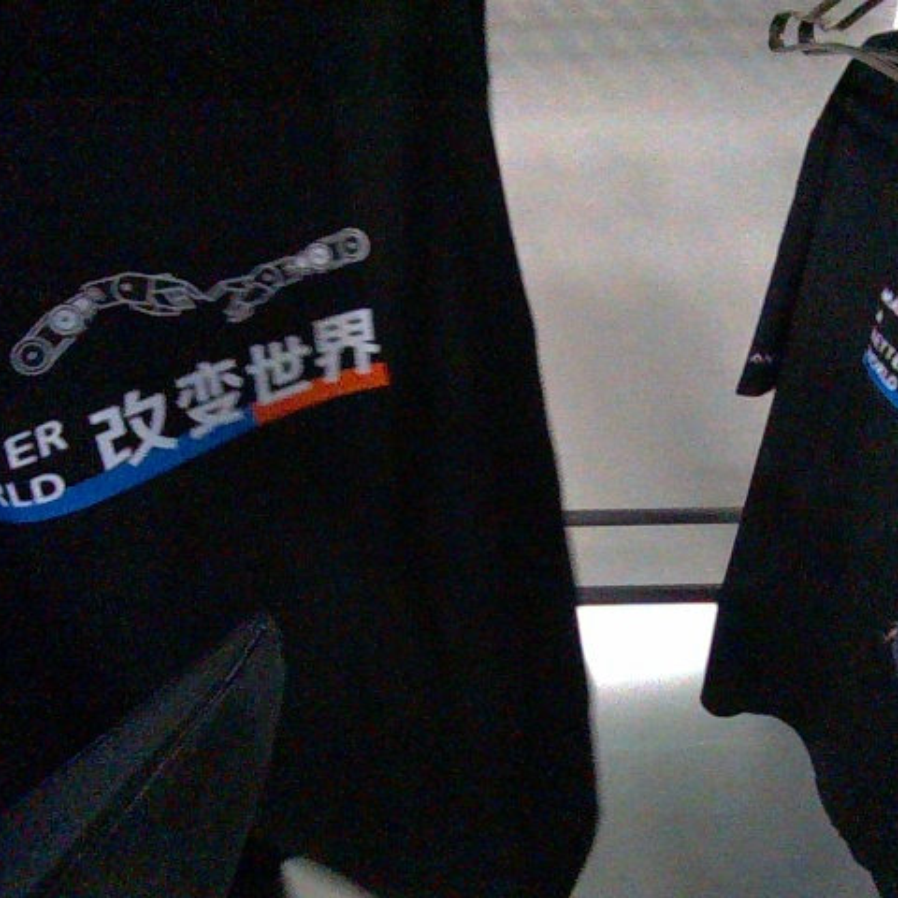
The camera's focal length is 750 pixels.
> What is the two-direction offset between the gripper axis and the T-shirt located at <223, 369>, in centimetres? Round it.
The alignment correction needed for the T-shirt located at <223, 369> in gripper coordinates is 13 centimetres left and 6 centimetres down.
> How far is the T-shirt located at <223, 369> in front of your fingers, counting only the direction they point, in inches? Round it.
Still 9 inches.
